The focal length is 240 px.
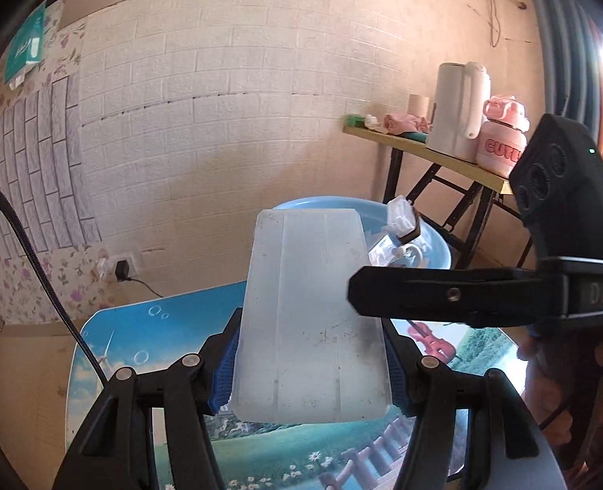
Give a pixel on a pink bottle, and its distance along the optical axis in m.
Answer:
(503,144), 0.294 m

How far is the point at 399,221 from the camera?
0.908ft

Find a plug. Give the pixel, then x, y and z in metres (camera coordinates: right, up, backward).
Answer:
(121, 268), at (-0.619, -0.078, -0.665)

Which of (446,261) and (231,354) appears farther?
(446,261)

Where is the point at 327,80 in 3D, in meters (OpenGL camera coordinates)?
(0.081, 0.536, -0.655)

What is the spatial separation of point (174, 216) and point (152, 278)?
0.27m

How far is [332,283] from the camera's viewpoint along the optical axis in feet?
0.36

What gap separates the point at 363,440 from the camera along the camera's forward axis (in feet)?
0.53

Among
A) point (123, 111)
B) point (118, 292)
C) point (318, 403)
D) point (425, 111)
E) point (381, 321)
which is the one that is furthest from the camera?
point (118, 292)

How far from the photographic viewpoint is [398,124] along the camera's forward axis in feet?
1.98

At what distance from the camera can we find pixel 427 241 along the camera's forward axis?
0.29 m

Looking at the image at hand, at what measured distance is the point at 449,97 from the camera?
363mm

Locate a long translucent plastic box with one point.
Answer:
(307, 314)

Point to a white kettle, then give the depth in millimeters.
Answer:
(458, 108), 354 millimeters

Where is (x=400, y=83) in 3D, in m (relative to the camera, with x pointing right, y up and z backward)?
(0.374, 0.628, -0.729)

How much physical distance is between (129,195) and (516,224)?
1.92 meters

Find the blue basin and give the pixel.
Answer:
[440,249]

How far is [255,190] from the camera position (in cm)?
77.7

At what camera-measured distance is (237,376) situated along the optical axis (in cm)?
8.6

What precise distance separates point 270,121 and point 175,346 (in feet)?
2.17

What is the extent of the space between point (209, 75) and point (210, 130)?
17.2 cm

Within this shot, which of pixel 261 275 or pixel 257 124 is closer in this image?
pixel 261 275

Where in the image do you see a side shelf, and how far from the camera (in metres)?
[425,152], 0.468 metres
